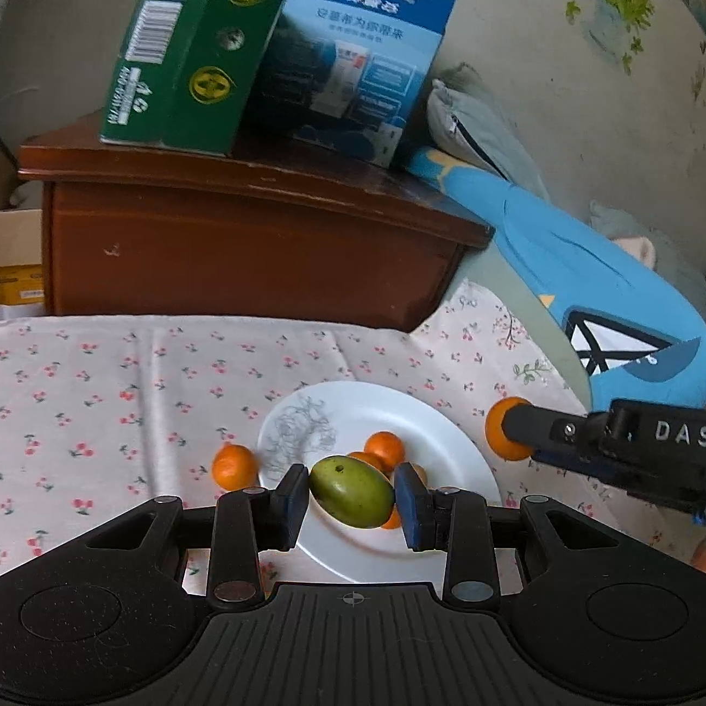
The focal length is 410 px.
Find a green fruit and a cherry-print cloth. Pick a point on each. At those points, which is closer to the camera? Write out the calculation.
Green fruit: at (346, 486), depth ≈ 13.6 cm
Cherry-print cloth: at (54, 425), depth ≈ 23.3 cm
Depths: 13.6 < 23.3
Closer to the camera: green fruit
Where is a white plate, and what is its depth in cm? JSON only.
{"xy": [322, 420], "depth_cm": 33.0}
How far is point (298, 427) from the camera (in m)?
0.312
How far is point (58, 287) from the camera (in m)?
0.296
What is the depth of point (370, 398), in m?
0.368
